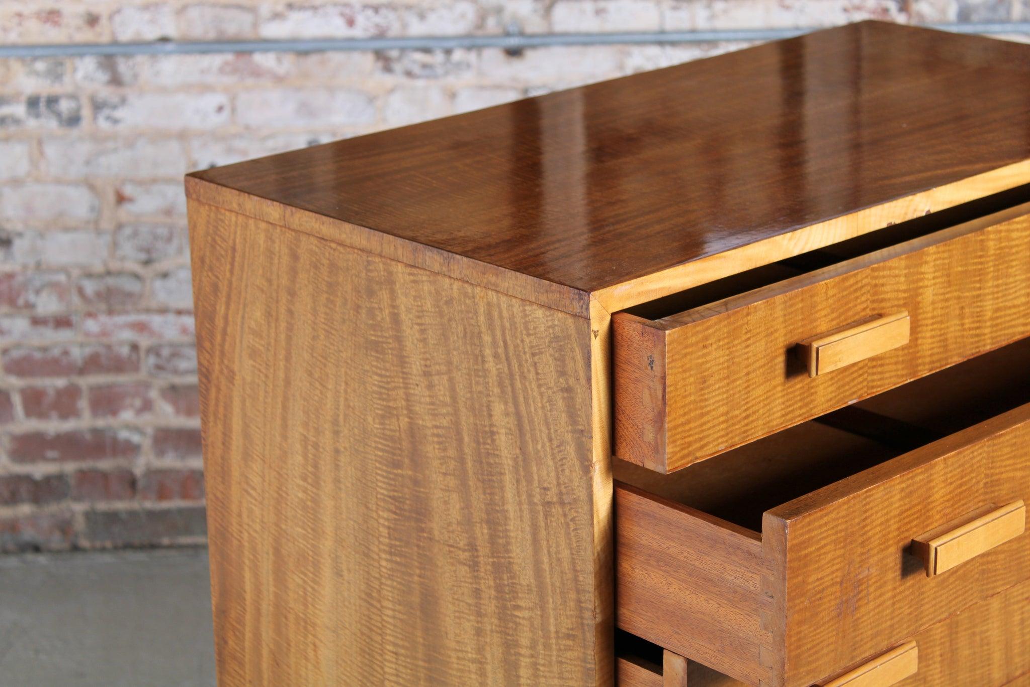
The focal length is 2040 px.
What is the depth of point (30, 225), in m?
2.88
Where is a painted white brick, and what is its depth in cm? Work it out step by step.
Location: (215, 68)
Opposite edges: (140, 71), (289, 65)
Size in pixels = √((289 − 140)² + (71 − 65)²) = 149 px
Physical size ≈ 21.0 cm
Distance from the camera = focal length × physical size / size in pixels = 2040 × 21.0 / 149 = 287.5 cm
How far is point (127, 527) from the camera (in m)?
3.01
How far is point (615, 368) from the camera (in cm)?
176.7
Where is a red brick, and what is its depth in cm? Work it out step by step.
Location: (74, 445)
Opposite edges: (9, 448), (141, 442)
Size in pixels = √((141 − 9)² + (448 − 442)²) = 132 px
Physical size ≈ 19.2 cm
Distance from the camera = focal length × physical size / size in pixels = 2040 × 19.2 / 132 = 296.7 cm
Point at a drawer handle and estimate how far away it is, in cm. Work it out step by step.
Location: (854, 342)
Opposite edges: (802, 360), (909, 323)
Size in pixels = √((909 − 802)² + (360 − 323)²) = 113 px
Physical size ≈ 10.1 cm
Distance from the camera = focal length × physical size / size in pixels = 2040 × 10.1 / 113 = 182.3 cm
